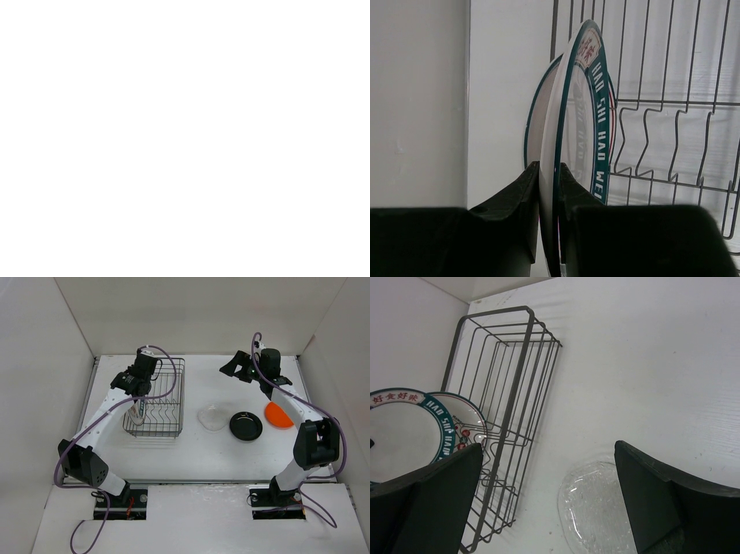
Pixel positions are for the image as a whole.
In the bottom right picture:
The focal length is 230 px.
nearer to lens (the red-marked plate near (x=463, y=421) / the surface at (x=384, y=434))	the surface at (x=384, y=434)
camera depth of the surface at (x=516, y=297)	56.6 centimetres
point-to-point distance the red-marked plate near (x=463, y=421)–the surface at (x=534, y=386)	17.3 centimetres
the surface at (x=416, y=420) or the surface at (x=637, y=331) in front	the surface at (x=637, y=331)
range to the surface at (x=441, y=428)	43.7 centimetres
the surface at (x=534, y=386) camera range	47.4 centimetres
measured depth of the surface at (x=469, y=472)	12.6 centimetres
